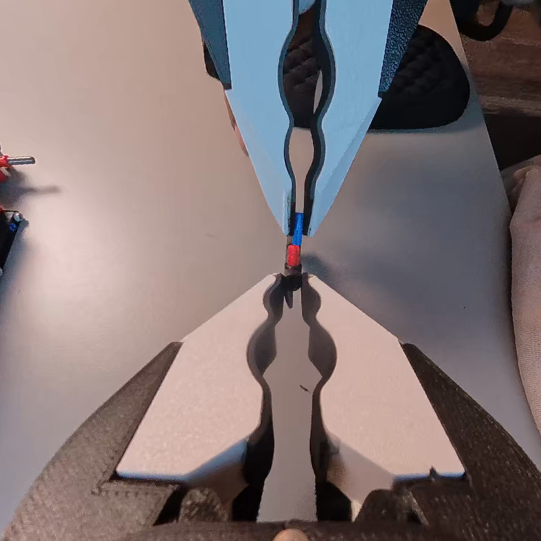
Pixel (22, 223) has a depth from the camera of 23.7 cm.
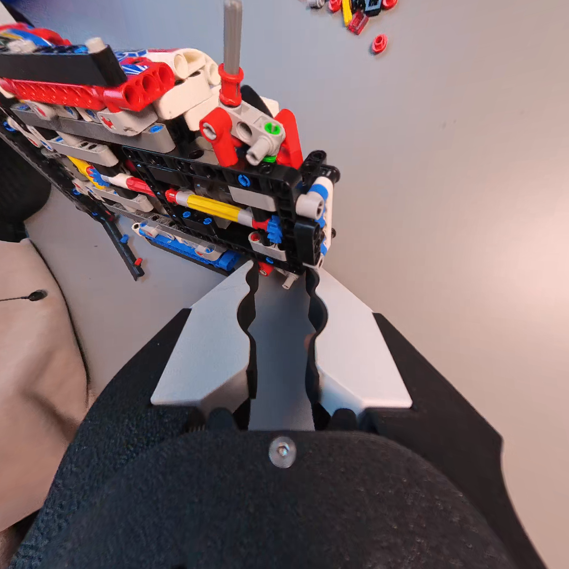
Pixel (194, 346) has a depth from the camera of 7.8 cm.
